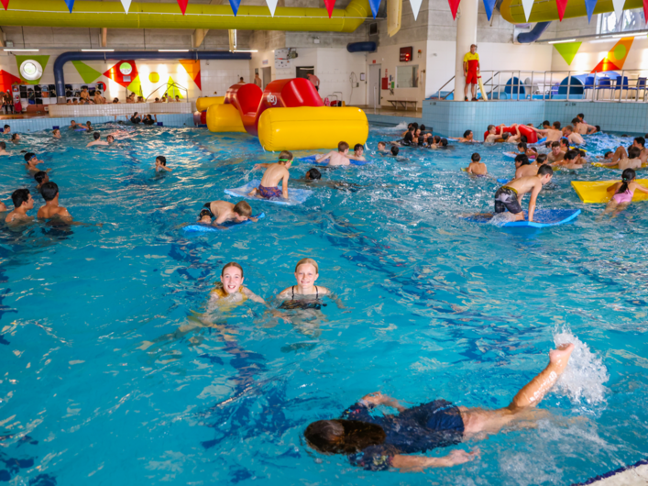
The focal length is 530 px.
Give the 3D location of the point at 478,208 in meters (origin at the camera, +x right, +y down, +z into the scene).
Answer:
(2.08, -0.46, 7.25)

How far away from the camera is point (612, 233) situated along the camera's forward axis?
6021 millimetres

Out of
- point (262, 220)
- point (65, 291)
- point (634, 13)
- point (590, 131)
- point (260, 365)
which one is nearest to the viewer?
point (260, 365)

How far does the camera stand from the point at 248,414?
9.49ft

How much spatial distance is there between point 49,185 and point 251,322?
153 inches

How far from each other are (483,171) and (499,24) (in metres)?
12.8

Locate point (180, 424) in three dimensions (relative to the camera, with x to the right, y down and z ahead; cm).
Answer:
(-77, 97, 283)

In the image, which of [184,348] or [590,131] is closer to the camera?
[184,348]

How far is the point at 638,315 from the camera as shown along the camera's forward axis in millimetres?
3961

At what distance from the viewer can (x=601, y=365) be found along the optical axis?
10.8 feet

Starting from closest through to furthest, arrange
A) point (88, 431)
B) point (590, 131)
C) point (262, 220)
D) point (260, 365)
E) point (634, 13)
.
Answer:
1. point (88, 431)
2. point (260, 365)
3. point (262, 220)
4. point (590, 131)
5. point (634, 13)

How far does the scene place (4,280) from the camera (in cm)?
482

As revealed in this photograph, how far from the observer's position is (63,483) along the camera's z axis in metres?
2.41

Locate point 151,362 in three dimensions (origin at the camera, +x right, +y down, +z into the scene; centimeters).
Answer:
(-112, 77, 341)

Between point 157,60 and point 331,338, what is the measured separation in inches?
893

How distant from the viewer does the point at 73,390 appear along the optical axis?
313cm

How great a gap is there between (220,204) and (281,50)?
16.1m

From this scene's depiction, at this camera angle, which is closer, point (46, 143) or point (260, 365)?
point (260, 365)

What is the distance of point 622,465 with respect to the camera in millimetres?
2477

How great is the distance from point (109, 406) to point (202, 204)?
4.94 metres

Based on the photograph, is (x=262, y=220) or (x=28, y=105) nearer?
(x=262, y=220)

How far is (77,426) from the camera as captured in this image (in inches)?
110

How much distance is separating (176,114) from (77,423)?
18.2 m
